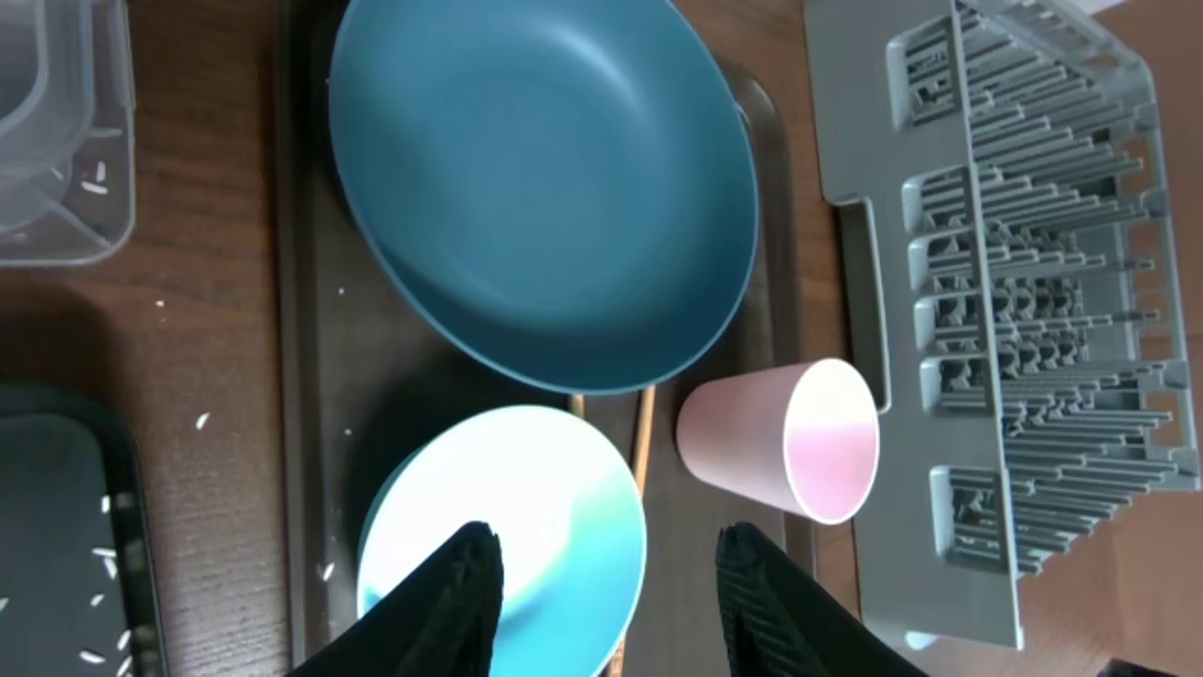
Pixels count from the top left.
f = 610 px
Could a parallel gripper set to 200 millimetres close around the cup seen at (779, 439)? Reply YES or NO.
YES
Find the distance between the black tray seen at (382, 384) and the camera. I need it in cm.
24.8 centimetres
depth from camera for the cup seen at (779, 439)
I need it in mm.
266 millimetres
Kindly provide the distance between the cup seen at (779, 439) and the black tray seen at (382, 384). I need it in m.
0.169 metres
